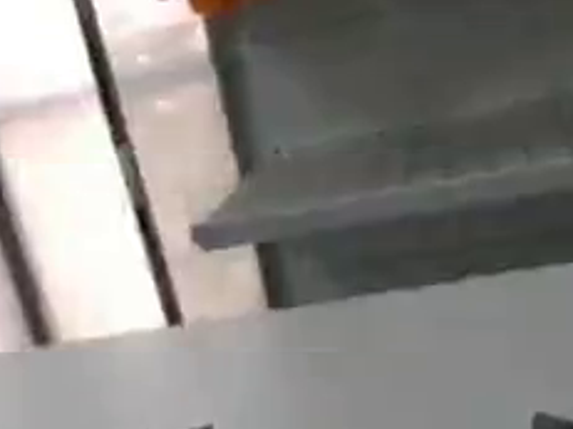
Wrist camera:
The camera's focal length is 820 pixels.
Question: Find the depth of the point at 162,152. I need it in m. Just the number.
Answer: 1.79

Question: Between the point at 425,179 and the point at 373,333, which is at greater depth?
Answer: point at 425,179

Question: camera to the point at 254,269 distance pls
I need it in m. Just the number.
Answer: 1.59

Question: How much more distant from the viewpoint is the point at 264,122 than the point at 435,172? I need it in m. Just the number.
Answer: 0.37

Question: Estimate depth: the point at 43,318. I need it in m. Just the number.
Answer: 2.00

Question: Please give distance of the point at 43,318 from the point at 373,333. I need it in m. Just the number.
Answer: 1.64

